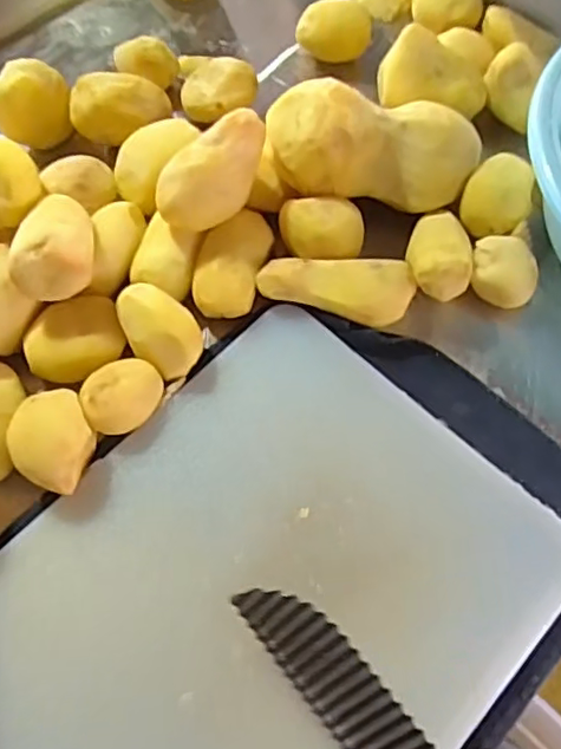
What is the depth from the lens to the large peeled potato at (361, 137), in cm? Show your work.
Edge pixels: (265, 126), (479, 162)
True size parallel to the image plane ~ 15.9 cm
Size in pixels = sqrt((479 - 265)**2 + (162 - 126)**2) = 217 px
Focal length ~ 690 px
Depth = focal length * true size / size in pixels = 690 * 15.9 / 217 = 50.6 cm
